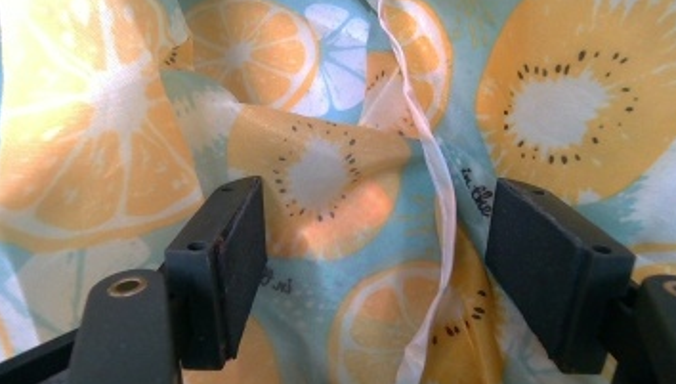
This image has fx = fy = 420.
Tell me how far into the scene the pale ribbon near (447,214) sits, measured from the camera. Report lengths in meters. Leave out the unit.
0.099
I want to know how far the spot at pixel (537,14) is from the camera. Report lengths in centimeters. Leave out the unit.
10.8
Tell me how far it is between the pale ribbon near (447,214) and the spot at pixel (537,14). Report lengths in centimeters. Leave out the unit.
5.9
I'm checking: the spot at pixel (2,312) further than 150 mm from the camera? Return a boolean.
False
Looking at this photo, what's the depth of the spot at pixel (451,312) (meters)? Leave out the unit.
0.102
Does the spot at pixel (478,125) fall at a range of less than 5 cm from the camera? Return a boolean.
False
